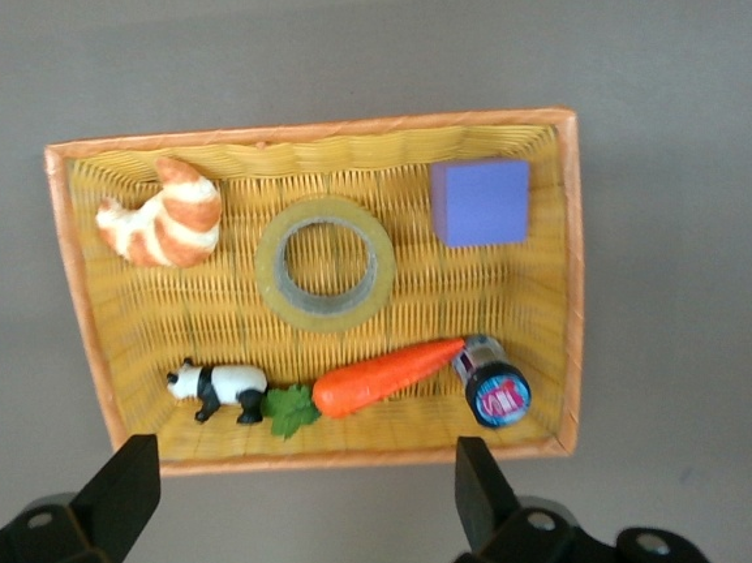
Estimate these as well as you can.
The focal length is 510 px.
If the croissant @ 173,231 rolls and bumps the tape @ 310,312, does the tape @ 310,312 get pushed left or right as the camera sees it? right
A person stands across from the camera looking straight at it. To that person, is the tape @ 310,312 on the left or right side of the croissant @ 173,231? left
